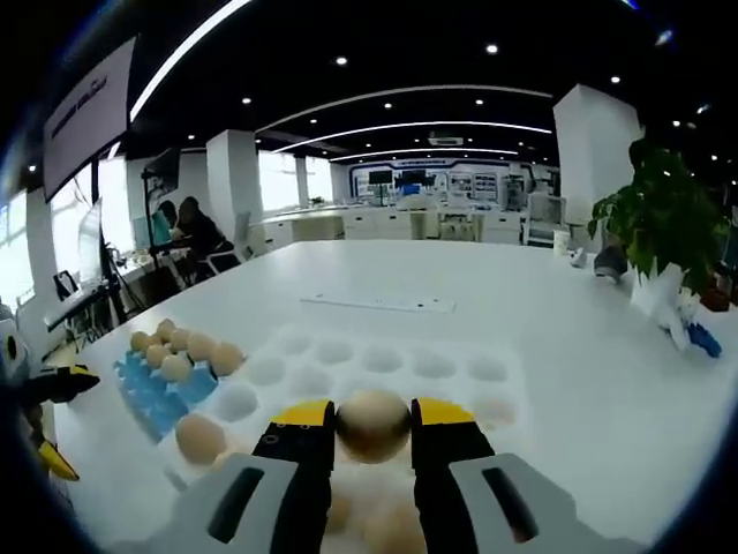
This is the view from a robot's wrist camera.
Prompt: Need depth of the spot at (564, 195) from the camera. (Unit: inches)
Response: 100.7 in

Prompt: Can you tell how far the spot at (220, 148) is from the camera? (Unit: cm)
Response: 322.8 cm

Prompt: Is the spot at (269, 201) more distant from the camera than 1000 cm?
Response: No

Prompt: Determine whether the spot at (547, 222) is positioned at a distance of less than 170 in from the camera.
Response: Yes

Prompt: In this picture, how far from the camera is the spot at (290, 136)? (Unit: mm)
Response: 4854 mm

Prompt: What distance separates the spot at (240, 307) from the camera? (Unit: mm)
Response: 463 mm

